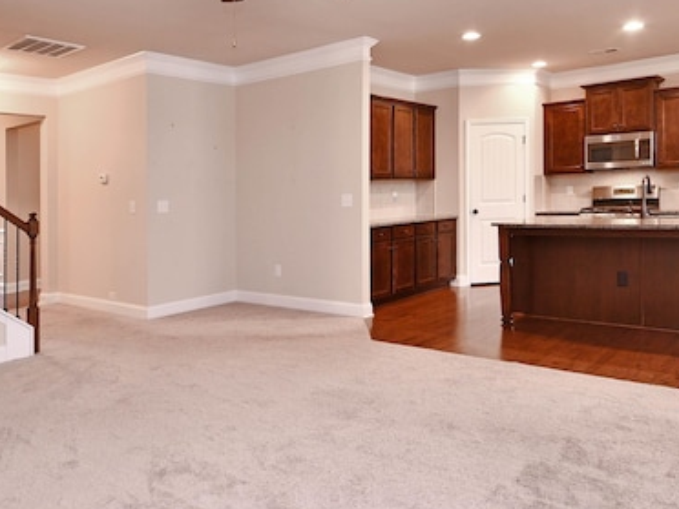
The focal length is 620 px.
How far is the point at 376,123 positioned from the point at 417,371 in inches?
138

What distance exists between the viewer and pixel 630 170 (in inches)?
293

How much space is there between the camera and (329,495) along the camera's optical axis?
2496mm

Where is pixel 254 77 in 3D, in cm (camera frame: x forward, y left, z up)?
(651, 92, 192)

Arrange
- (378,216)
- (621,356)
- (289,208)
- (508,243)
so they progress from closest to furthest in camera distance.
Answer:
(621,356), (508,243), (289,208), (378,216)

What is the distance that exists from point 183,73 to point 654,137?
206 inches

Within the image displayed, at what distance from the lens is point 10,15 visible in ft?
14.7

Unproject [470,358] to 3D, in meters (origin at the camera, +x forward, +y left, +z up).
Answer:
(4.46, -0.92, -0.73)

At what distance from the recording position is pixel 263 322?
5743 mm

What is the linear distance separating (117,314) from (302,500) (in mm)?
4294

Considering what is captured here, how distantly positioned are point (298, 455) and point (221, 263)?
4126mm

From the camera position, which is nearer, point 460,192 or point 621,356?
point 621,356

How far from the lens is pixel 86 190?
6.52m

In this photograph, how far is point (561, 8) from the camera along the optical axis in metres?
4.92

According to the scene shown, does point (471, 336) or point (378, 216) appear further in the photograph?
point (378, 216)

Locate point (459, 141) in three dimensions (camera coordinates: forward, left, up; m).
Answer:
(7.66, -1.47, 1.42)

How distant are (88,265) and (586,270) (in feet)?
16.3

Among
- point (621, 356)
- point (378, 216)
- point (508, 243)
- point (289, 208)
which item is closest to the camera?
point (621, 356)

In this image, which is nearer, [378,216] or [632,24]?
[632,24]

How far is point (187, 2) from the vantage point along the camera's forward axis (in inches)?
171

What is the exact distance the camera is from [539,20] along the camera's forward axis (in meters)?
5.28

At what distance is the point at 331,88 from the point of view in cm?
592

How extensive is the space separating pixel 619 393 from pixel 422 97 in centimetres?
510
